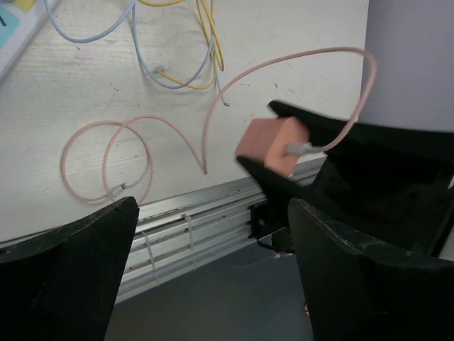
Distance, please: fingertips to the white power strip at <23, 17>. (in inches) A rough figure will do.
roughly 10 inches
